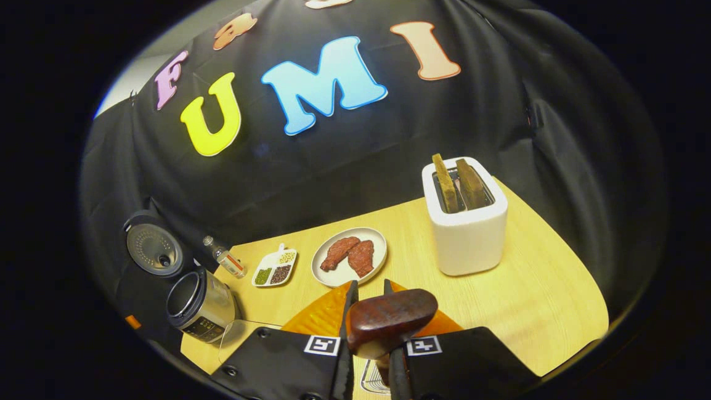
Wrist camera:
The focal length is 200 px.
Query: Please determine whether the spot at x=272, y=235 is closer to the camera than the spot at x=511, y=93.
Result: No
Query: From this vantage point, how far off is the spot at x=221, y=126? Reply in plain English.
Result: The spot at x=221, y=126 is at a depth of 8.9 in.
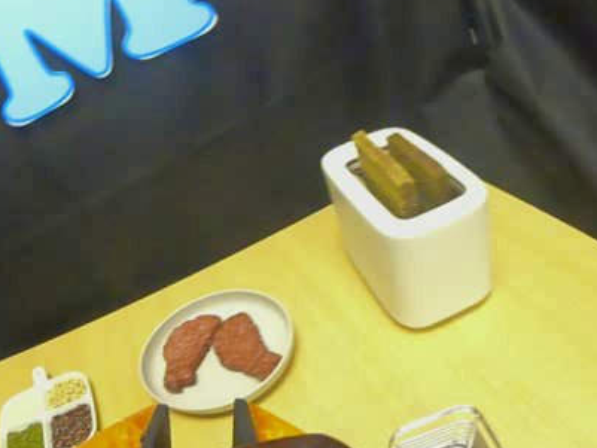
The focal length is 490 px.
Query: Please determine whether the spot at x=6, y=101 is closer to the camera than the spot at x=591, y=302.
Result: No
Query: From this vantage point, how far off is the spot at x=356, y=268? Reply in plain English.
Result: The spot at x=356, y=268 is at a depth of 26.1 in.
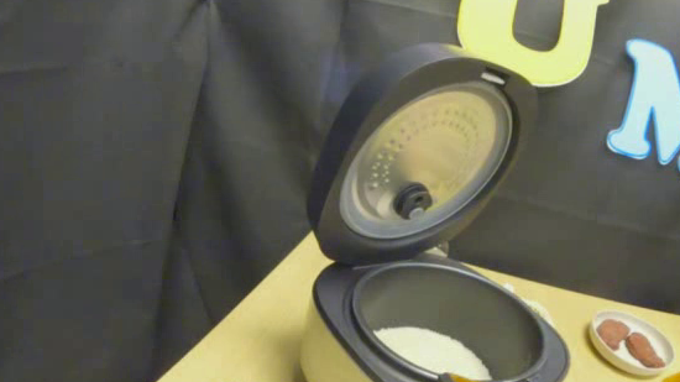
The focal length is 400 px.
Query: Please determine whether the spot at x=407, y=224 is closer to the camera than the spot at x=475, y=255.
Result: Yes
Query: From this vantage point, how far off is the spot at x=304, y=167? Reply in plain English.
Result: The spot at x=304, y=167 is at a depth of 36.0 in.
